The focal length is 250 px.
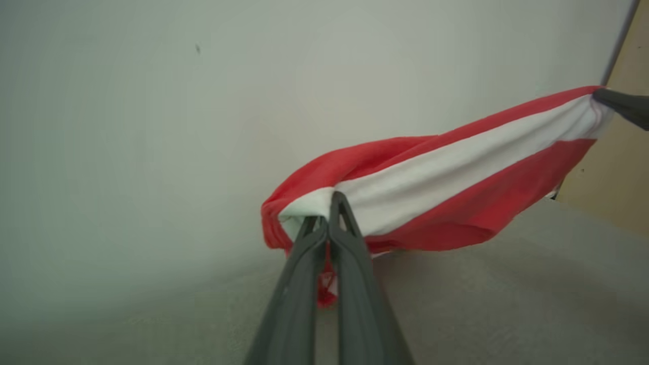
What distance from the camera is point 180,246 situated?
0.35 m

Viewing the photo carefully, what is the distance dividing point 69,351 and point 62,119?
21.5cm

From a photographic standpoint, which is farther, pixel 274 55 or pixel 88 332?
pixel 274 55

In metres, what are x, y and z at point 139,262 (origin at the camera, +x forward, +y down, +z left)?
(0.326, 0.117, 0.242)

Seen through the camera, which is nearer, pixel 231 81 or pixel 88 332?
pixel 88 332

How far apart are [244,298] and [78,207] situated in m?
0.22

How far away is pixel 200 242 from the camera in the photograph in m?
0.36

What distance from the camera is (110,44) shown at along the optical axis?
0.24m

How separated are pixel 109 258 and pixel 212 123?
8.39 inches

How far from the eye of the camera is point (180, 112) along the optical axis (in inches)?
11.68

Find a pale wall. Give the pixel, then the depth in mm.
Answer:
[152,126], 286 mm

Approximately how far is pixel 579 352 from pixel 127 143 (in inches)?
19.56

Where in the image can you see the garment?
[446, 177]

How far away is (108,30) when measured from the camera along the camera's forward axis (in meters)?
0.24

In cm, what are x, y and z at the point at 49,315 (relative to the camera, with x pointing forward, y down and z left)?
(28.7, 17.5, 33.7)

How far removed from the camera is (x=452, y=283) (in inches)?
10.91

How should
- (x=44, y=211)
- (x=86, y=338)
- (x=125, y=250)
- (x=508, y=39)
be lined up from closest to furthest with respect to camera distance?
(x=86, y=338), (x=44, y=211), (x=125, y=250), (x=508, y=39)

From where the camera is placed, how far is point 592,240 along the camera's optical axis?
0.40 meters

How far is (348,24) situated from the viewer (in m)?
0.37
